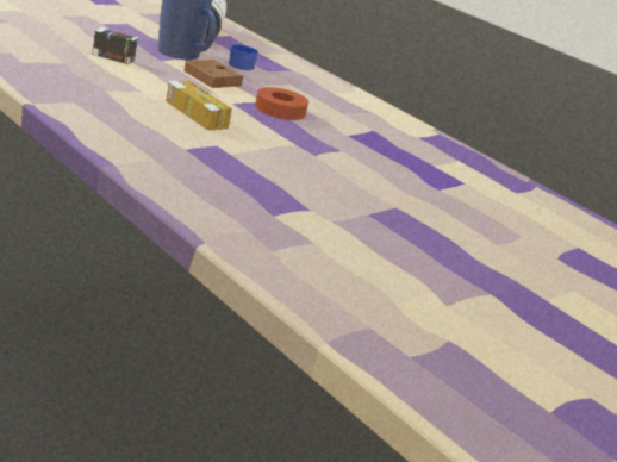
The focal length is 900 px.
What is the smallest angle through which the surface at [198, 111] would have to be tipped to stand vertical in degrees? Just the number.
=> 0
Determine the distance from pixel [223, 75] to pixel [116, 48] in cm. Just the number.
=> 15.0
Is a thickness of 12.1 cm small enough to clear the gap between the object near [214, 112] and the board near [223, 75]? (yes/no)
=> no
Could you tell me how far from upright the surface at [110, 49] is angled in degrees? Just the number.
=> 0
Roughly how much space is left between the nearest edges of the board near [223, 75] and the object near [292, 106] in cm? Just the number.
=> 5.2
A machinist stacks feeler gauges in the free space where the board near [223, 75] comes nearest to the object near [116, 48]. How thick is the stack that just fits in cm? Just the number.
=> 6.8
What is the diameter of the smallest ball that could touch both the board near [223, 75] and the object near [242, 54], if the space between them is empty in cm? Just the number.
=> 4.0
